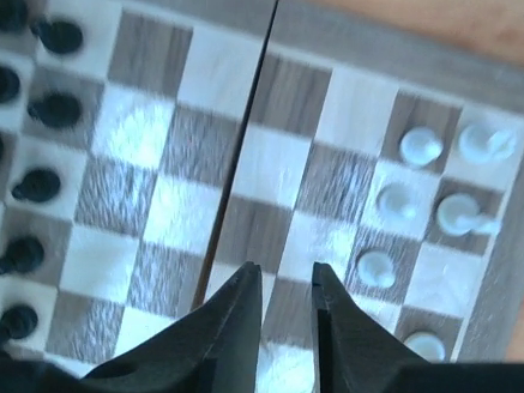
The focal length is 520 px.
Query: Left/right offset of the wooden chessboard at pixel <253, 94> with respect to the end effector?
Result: 17 mm to the left, approximately.
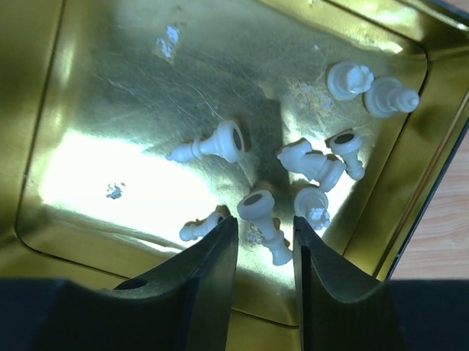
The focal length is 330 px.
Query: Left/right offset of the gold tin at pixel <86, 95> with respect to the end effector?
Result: 86 mm to the left, approximately.
